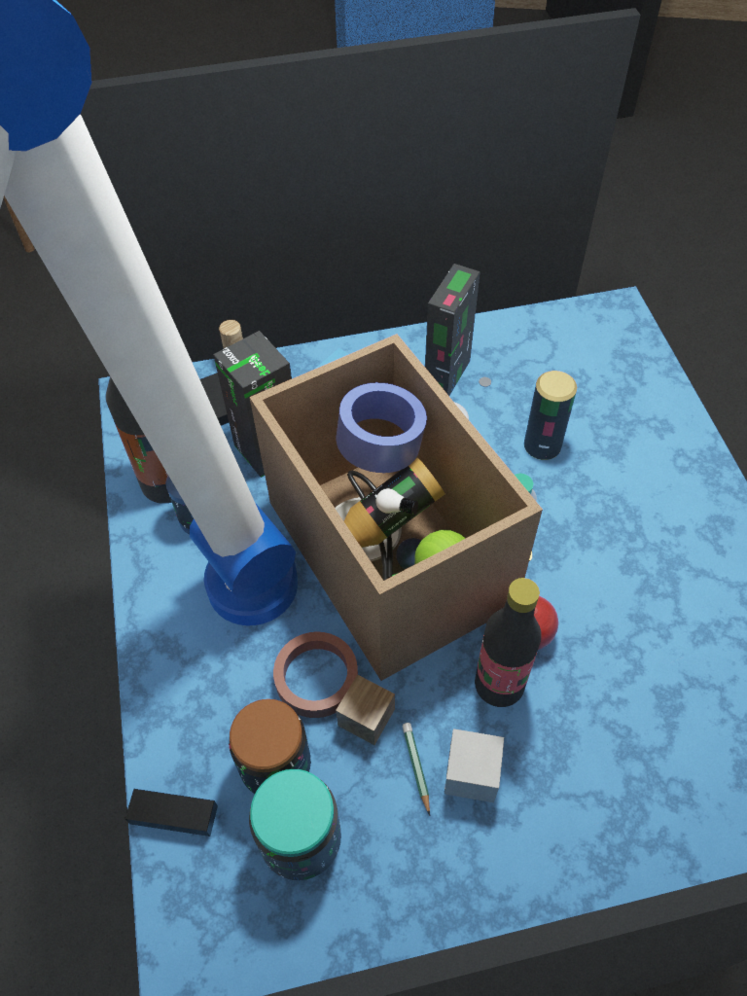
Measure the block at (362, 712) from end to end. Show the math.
True size: about 6.1 cm
Edge pixels: (352, 732), (378, 685)
Apparent size = sqrt((378 - 352)^2 + (732 - 685)^2) = 54 px
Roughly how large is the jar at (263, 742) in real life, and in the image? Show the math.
True size: about 7.9 cm
Edge pixels: (231, 756), (304, 727)
Apparent size = sqrt((304 - 231)^2 + (756 - 727)^2) = 79 px
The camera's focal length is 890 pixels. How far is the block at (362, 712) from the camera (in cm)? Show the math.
Depth = focal length * true size / apparent size = 890 * 6.1 / 54 = 100.5 cm
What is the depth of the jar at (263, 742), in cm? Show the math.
Depth = focal length * true size / apparent size = 890 * 7.9 / 79 = 89.0 cm
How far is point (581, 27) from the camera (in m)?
1.286
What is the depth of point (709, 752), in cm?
101.4
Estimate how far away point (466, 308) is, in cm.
121.8
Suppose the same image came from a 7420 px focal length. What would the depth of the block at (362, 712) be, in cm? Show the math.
Depth = focal length * true size / apparent size = 7420 * 6.1 / 54 = 838.2 cm
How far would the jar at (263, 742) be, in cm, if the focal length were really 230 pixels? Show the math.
Depth = focal length * true size / apparent size = 230 * 7.9 / 79 = 23.0 cm
